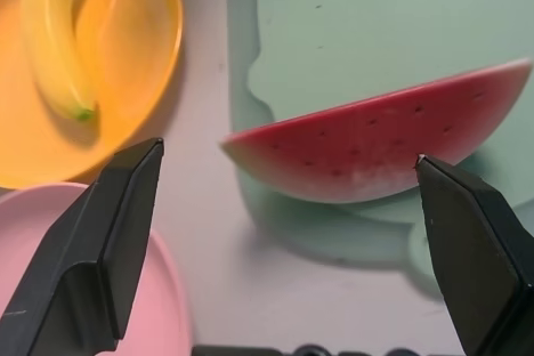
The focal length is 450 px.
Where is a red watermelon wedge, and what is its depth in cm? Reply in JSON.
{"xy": [348, 153], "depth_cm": 17.8}
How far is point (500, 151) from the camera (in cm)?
19.7
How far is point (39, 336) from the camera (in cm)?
6.6
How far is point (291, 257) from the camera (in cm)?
21.7
